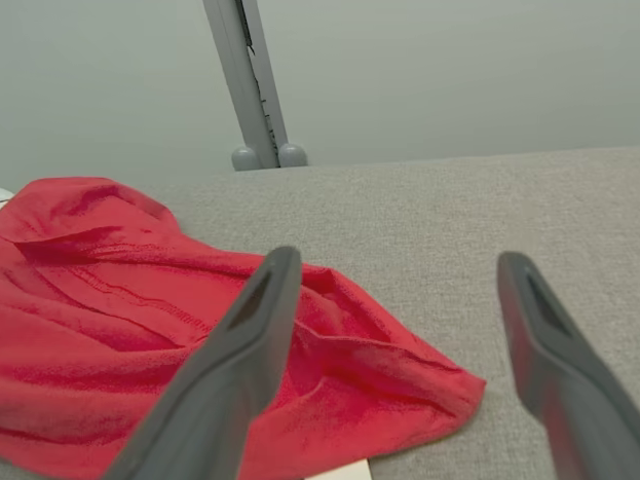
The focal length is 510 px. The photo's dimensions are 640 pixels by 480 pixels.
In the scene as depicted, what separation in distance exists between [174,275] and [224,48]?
0.47 meters

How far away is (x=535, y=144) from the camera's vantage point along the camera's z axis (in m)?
0.67

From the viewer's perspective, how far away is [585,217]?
0.978ft

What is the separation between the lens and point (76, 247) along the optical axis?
313 mm

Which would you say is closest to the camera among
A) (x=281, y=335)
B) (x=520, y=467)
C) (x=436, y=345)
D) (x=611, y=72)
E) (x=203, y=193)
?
(x=281, y=335)

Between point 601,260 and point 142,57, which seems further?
point 142,57

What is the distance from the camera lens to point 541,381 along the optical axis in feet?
0.26

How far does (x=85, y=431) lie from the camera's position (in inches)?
8.60

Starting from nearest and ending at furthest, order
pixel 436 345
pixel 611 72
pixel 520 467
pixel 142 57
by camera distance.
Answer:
pixel 520 467
pixel 436 345
pixel 611 72
pixel 142 57

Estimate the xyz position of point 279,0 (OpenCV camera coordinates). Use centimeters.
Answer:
(-4.8, -29.0, 61.9)

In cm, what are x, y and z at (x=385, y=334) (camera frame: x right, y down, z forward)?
(2.9, 4.1, 21.9)

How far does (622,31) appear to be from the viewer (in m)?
0.56

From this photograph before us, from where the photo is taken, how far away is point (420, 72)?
637 millimetres

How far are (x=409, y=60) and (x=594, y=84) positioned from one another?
24.2 centimetres

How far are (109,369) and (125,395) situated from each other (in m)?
0.02

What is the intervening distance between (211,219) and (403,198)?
136 mm

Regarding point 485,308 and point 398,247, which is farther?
point 398,247

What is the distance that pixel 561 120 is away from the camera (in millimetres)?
638

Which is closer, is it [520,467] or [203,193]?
[520,467]

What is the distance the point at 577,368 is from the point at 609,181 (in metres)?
0.31

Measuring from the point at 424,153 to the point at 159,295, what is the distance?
510 mm

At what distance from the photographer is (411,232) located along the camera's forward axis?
314 millimetres

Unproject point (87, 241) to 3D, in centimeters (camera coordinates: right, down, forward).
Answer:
(-13.2, 0.0, 31.2)
